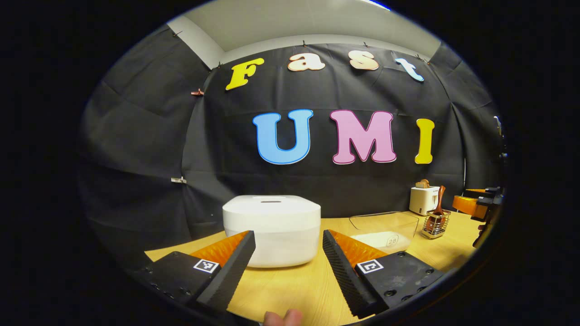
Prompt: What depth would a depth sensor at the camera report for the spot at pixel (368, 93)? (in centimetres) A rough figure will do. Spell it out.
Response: Sixty-three centimetres

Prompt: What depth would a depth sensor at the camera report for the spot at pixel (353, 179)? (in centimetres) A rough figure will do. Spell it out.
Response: Seventy-one centimetres

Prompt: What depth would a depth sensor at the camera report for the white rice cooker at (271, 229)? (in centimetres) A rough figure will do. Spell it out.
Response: Twenty-six centimetres

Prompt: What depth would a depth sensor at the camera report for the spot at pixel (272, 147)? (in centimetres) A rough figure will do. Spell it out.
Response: Seventy-six centimetres

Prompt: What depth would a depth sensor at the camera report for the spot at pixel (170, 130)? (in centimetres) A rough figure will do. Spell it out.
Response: Sixty-five centimetres

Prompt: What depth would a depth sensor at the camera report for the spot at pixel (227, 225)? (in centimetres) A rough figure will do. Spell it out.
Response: Twenty-seven centimetres

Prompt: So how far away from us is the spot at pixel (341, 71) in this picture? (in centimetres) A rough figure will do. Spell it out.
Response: Sixty-five centimetres

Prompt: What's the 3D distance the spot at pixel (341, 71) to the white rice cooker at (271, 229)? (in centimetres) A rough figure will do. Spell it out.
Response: Ninety-four centimetres

